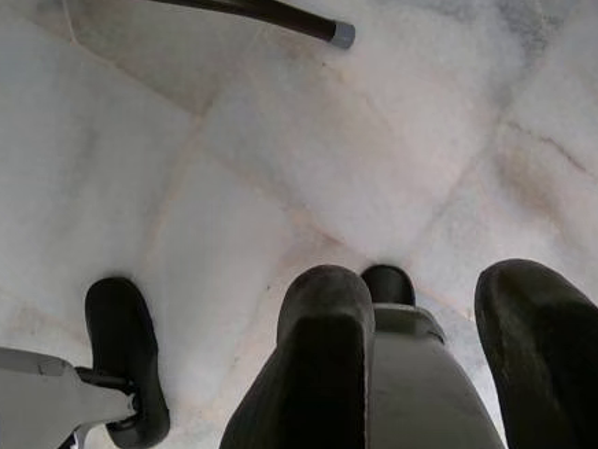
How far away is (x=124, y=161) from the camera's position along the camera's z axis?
2.114ft

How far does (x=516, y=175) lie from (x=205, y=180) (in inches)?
13.39

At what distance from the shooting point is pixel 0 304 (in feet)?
2.188

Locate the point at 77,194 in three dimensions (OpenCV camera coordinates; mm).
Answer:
(-249, -33, 653)

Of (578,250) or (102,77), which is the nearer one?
(578,250)

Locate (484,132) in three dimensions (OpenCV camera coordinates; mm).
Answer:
(200, -99, 591)

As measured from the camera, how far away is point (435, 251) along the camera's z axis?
0.596 meters

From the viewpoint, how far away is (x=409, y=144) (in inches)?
23.69

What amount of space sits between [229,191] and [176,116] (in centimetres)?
10.2

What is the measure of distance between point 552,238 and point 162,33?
1.576ft

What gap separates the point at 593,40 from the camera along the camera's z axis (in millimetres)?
576

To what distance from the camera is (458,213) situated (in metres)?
0.594

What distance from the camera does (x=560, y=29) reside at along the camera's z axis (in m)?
0.581

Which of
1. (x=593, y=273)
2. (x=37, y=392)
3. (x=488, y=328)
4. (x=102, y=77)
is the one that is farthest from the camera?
(x=102, y=77)

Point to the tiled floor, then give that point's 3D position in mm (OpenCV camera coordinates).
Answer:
(563, 100), at (282, -132, 580)

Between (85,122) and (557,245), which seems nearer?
(557,245)

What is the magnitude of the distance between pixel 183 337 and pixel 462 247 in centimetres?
32.7

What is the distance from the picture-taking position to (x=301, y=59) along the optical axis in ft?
2.027
